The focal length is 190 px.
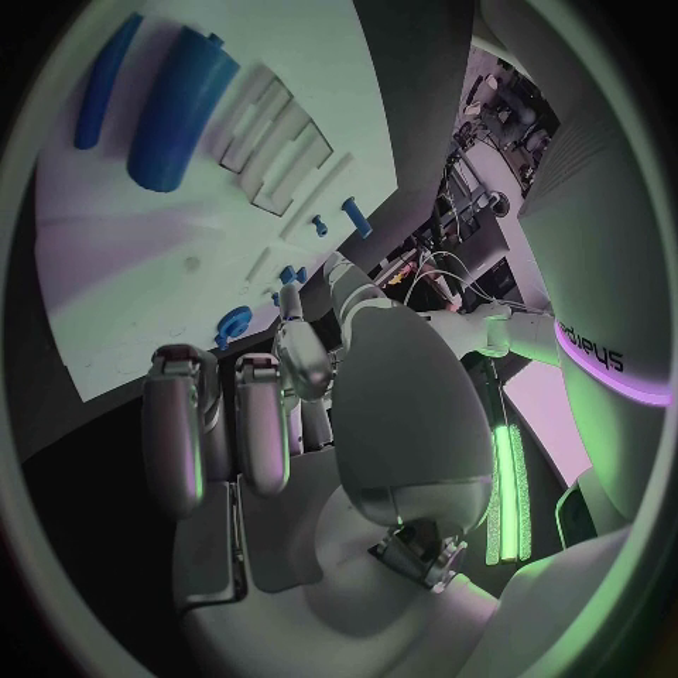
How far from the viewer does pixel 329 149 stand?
0.398 feet

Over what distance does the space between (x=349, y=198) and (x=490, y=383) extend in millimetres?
771

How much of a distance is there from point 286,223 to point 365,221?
0.098m

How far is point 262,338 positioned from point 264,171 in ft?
1.508

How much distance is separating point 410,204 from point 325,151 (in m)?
0.358

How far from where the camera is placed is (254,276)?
9.37 inches

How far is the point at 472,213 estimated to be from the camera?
3.632 feet

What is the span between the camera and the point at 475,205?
3.600ft

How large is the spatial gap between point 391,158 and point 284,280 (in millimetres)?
207

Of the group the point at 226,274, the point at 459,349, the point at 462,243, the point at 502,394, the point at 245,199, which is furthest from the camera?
the point at 462,243

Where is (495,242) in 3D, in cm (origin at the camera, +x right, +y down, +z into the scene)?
(120.0, -57.7, 104.6)

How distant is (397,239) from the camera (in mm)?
586

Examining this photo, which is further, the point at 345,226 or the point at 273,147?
the point at 345,226

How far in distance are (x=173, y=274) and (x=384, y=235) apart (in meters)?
0.469

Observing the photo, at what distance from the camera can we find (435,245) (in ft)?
2.420

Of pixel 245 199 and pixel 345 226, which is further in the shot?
pixel 345 226

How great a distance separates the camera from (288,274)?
0.264 meters

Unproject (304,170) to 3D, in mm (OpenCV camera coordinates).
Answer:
(-24, -109, 129)

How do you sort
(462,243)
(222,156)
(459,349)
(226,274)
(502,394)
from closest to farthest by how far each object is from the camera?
(222,156) → (226,274) → (459,349) → (502,394) → (462,243)

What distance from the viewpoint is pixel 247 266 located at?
0.211m

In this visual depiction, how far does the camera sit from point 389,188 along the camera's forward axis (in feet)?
0.899

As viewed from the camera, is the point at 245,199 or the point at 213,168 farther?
the point at 245,199

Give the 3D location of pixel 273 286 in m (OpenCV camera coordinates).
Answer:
(-0.099, -0.069, 0.295)
